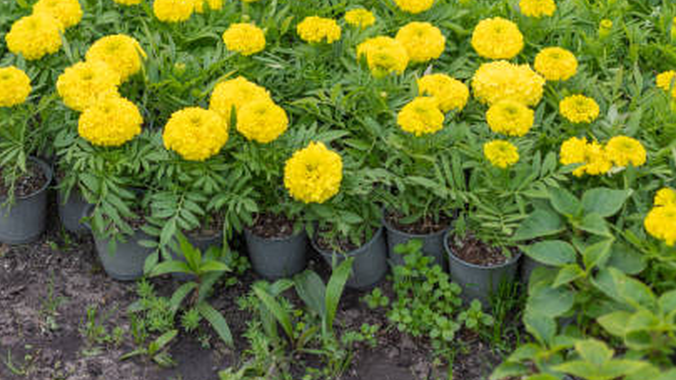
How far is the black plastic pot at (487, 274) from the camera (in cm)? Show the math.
Edges: (447, 266), (519, 266)
Actual span ≈ 23.4 cm
Apparent span = 519 - 447 = 72 px
Focal length ≈ 970 px
Distance from the camera = focal length * actual span / apparent span = 970 * 23.4 / 72 = 315.2 cm
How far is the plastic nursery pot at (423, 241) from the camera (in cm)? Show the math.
Edges: (385, 232), (447, 232)
Actual span ≈ 21.1 cm
Apparent span = 447 - 385 = 62 px
Distance from the camera = focal length * actual span / apparent span = 970 * 21.1 / 62 = 330.1 cm
